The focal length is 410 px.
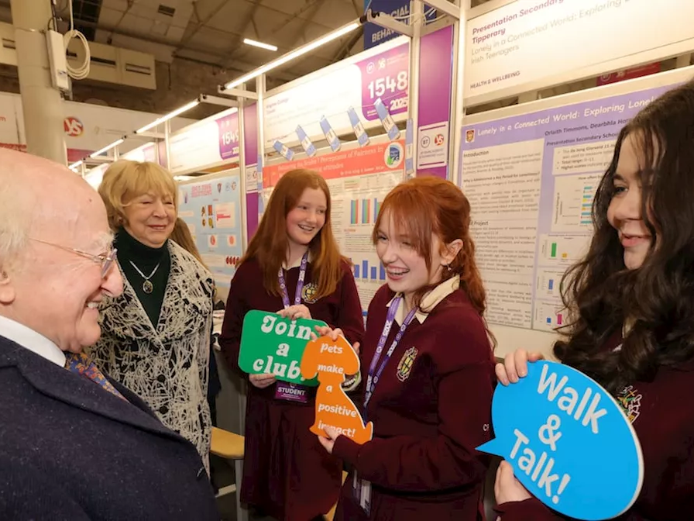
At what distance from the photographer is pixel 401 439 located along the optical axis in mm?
1146

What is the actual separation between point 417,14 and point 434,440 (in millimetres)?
2256

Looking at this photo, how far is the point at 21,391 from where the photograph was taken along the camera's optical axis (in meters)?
0.60

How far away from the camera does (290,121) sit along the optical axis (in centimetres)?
324

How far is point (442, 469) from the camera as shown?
42.4 inches

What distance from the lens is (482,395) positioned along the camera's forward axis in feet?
3.61

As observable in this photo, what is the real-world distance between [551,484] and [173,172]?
5039mm

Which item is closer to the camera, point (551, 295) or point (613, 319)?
point (613, 319)

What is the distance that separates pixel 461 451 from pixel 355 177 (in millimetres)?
2084

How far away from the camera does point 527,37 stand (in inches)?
79.0

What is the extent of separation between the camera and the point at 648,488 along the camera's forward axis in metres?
0.71

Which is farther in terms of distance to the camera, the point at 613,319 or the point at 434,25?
the point at 434,25

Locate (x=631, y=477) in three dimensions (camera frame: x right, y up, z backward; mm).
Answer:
(433, -335, -681)

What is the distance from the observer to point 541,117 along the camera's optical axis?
198 cm

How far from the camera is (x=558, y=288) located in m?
1.97

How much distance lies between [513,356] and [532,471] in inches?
8.9

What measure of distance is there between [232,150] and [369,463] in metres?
3.52

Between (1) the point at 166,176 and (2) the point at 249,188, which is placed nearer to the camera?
(1) the point at 166,176

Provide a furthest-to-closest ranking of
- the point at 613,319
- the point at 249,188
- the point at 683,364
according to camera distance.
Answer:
the point at 249,188
the point at 613,319
the point at 683,364

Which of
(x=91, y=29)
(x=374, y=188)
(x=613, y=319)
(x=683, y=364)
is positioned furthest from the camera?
(x=91, y=29)

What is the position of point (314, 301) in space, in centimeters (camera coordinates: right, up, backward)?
(-16, -19, -188)

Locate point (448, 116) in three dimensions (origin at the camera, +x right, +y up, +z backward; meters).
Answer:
(0.54, 0.79, -2.31)

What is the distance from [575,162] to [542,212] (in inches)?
9.7
